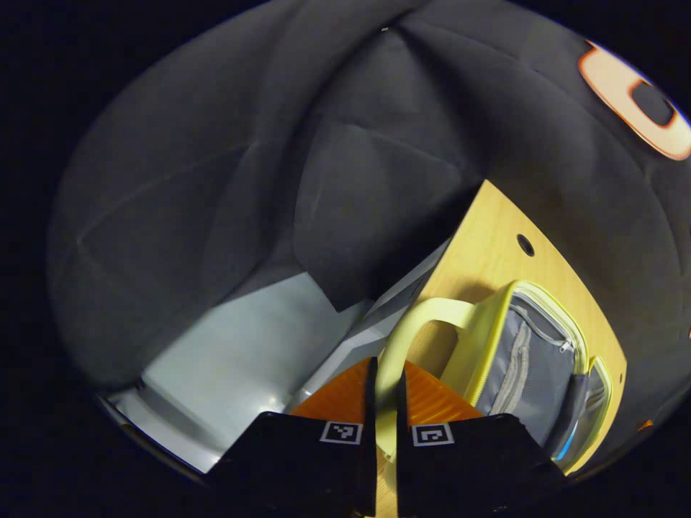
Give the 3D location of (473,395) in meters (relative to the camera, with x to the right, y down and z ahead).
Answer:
(0.069, 0.090, 0.095)

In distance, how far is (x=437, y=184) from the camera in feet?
1.582

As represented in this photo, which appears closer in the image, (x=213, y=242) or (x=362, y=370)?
(x=362, y=370)

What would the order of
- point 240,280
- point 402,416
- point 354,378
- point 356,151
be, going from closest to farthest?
1. point 402,416
2. point 354,378
3. point 356,151
4. point 240,280

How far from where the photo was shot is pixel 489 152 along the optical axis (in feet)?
1.220

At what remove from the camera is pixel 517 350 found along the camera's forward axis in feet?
0.556

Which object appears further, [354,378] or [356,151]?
[356,151]

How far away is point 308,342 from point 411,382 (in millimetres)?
833

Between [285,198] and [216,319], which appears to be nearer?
[285,198]

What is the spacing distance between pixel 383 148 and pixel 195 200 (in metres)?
0.403

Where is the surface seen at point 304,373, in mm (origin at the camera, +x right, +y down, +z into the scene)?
(-181, 499, 792)

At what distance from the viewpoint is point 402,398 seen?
91 mm

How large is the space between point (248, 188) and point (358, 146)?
0.841 feet

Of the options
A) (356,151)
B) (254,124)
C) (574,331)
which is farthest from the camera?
(356,151)

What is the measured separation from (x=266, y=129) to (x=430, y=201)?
1.351 ft

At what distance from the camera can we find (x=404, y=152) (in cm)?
44.4

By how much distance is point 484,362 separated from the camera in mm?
110

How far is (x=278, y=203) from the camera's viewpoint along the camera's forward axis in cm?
54.7

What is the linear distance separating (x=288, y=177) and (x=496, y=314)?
1.641ft

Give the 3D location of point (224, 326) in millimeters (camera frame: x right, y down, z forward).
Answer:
(-497, 294, 797)

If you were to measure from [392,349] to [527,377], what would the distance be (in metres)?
0.172

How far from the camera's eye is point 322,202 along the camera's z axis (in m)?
0.593

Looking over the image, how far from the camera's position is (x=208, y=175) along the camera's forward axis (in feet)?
1.080
